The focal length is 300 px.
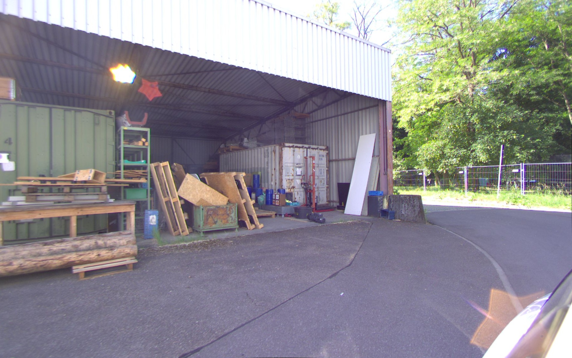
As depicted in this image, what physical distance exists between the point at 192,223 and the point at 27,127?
3.97m

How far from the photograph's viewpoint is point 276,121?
46.1 ft

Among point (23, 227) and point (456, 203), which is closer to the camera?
point (23, 227)

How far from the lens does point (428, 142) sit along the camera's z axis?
21196 millimetres

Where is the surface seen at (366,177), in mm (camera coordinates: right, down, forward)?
(3033, 61, 10652)

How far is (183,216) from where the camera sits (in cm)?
702

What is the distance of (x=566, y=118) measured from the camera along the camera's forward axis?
85.6 feet

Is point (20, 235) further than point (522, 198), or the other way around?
point (522, 198)

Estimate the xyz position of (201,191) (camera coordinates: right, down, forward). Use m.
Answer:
(-2.05, 0.39, 7.48)

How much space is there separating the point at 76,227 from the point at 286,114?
980 cm

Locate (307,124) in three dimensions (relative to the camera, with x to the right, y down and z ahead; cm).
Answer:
(116, -227, 1377)

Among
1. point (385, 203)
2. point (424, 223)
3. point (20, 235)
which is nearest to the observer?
point (20, 235)

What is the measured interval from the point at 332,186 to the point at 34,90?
1241 centimetres

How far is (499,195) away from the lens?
1579 cm

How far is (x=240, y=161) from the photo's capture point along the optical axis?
14.0 m

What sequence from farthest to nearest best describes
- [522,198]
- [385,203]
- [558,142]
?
[558,142] → [522,198] → [385,203]

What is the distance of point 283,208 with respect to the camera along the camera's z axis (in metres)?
9.88

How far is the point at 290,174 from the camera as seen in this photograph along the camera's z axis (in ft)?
37.8

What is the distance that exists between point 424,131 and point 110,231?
86.9ft

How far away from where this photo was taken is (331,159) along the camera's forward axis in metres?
12.8

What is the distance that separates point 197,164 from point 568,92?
2995 centimetres

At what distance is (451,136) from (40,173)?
857 inches

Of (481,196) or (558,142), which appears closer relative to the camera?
(481,196)
